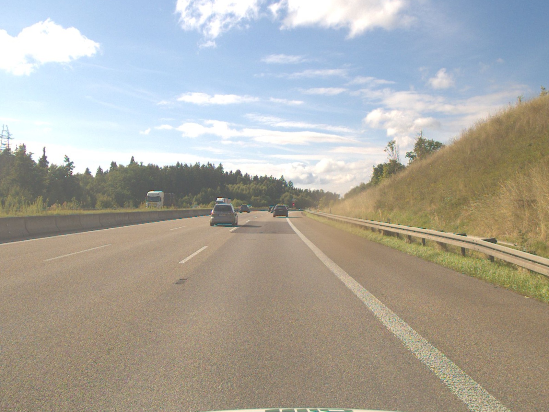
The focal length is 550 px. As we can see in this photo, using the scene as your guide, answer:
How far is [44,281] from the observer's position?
1100 cm

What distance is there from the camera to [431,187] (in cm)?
3562

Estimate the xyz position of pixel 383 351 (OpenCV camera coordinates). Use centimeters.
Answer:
(115, 146, 583)

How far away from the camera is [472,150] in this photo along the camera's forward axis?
1556 inches

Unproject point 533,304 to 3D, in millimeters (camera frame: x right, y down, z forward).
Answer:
(4165, 1508, 8865)

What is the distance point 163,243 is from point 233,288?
11893mm

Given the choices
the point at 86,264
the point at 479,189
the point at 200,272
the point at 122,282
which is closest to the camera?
the point at 122,282

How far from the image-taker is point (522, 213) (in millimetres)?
19275

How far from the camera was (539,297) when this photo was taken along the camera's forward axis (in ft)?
30.3

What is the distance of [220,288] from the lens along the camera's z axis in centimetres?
1022

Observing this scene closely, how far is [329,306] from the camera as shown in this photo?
849cm

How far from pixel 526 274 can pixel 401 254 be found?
7.41 meters

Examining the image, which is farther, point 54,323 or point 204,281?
point 204,281

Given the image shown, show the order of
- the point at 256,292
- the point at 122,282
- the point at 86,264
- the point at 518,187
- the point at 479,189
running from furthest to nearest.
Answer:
the point at 479,189, the point at 518,187, the point at 86,264, the point at 122,282, the point at 256,292

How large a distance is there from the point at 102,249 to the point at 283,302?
36.8 ft

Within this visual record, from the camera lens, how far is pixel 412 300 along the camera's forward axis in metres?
8.95

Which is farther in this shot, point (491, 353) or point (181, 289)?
point (181, 289)

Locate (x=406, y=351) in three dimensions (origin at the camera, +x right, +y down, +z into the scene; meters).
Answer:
(1.45, 1.52, 6.07)

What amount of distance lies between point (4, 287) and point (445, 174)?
109 feet

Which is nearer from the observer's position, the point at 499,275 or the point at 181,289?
the point at 181,289

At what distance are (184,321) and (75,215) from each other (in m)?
25.9

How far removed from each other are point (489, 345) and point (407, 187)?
39480 mm

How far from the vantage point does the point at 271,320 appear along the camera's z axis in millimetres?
7462
